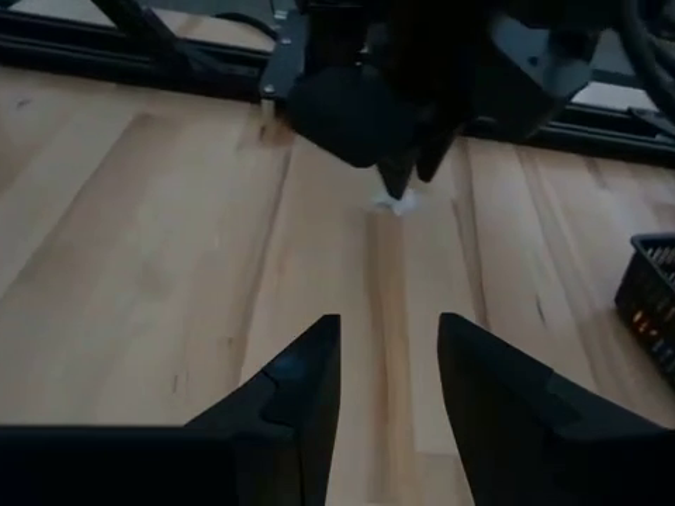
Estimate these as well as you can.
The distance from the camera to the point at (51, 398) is 22.0 cm.
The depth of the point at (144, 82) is 42.6 cm.
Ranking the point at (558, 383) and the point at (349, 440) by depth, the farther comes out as the point at (349, 440).
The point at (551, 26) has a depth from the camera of 17.6 cm.
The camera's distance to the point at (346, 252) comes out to 31.3 cm.
